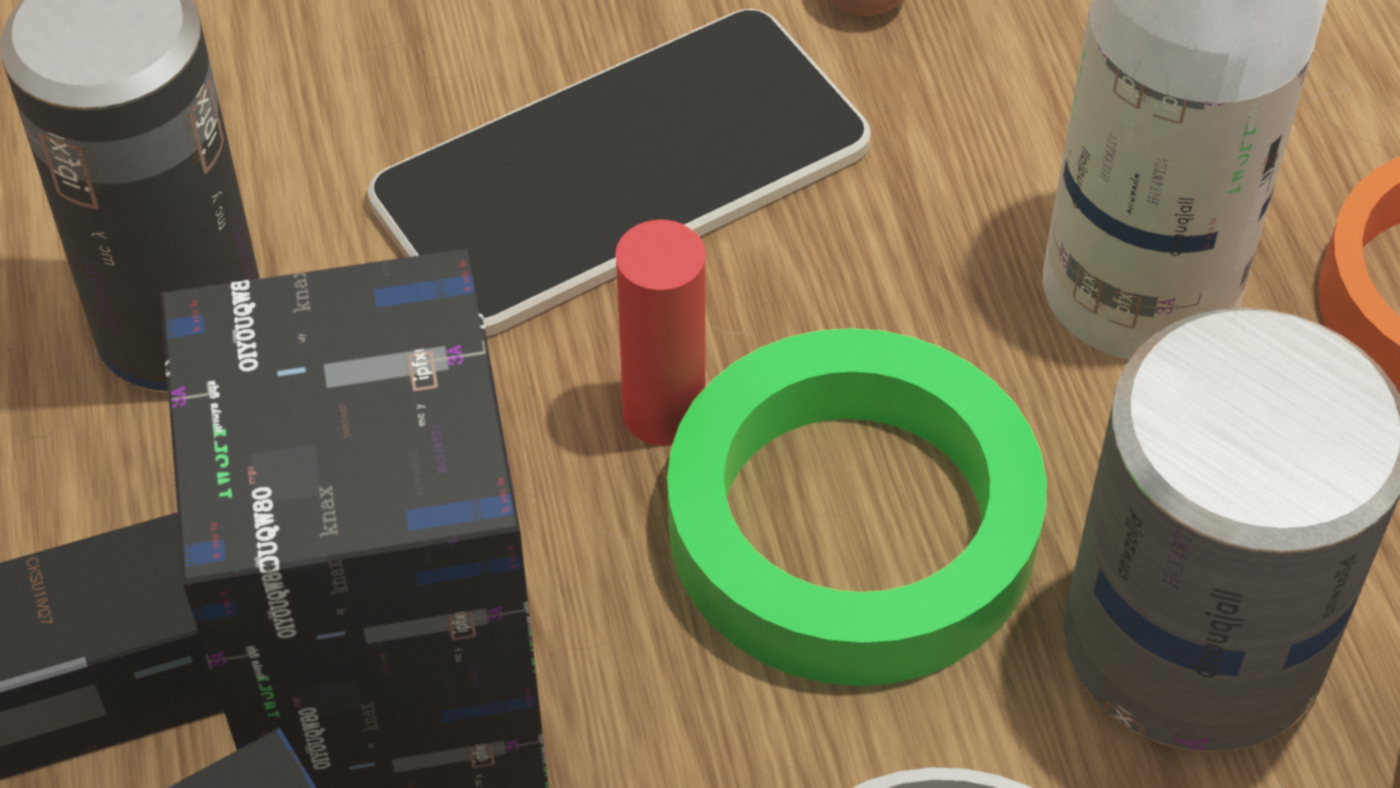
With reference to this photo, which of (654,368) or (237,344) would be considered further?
(654,368)

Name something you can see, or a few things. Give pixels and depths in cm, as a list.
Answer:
- cylinder [660, 326]: 68.8 cm
- box [355, 523]: 47.4 cm

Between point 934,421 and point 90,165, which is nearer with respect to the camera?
point 90,165

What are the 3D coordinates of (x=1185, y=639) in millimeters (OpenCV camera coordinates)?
(124, 63, 628)

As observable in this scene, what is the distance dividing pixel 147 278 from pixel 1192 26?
0.978 feet

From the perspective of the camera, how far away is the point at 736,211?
783 mm

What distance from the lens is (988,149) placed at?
0.806 metres

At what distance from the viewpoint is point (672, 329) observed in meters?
0.690

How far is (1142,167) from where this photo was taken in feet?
2.255

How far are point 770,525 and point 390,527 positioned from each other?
0.258m

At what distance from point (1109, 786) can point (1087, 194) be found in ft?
0.560

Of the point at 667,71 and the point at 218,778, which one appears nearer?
the point at 218,778

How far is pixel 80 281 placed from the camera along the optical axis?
71.3cm

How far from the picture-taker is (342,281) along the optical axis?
0.510 metres

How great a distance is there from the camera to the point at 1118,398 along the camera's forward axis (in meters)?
0.613

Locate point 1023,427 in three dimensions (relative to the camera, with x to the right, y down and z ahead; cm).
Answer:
(9.4, 1.0, 71.0)

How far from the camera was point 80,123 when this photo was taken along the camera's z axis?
64.6cm

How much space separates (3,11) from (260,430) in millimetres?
411
